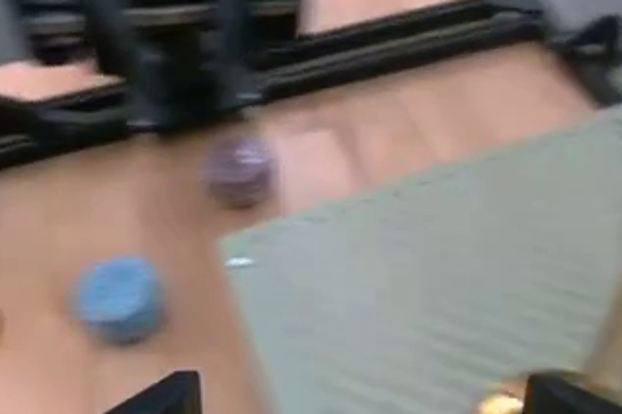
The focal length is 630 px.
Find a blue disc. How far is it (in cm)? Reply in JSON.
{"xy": [121, 288], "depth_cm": 46.2}
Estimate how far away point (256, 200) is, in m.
0.548
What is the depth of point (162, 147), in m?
0.616
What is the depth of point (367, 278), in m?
0.325
